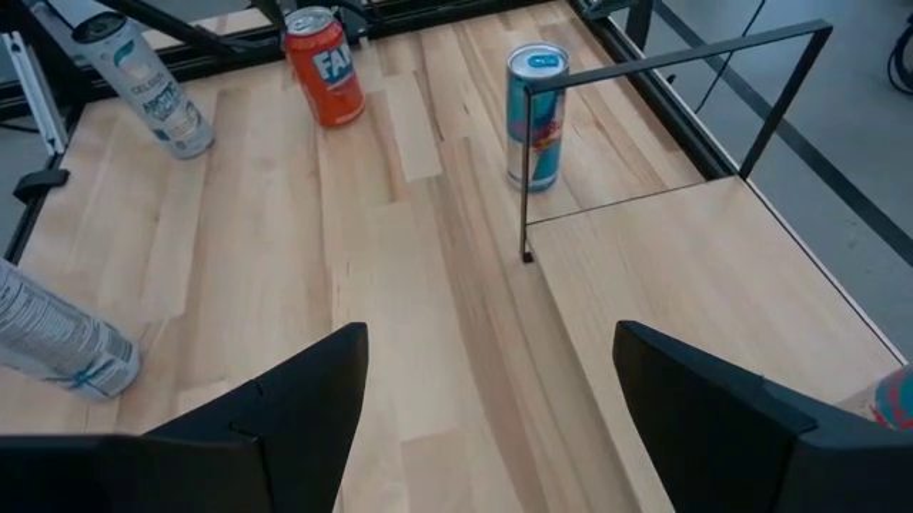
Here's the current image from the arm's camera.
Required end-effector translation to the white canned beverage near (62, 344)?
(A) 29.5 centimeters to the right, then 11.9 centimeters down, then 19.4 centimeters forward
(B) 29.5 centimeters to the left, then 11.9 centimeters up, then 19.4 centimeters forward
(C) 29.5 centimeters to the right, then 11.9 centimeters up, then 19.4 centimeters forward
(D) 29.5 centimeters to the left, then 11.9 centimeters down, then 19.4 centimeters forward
(D)
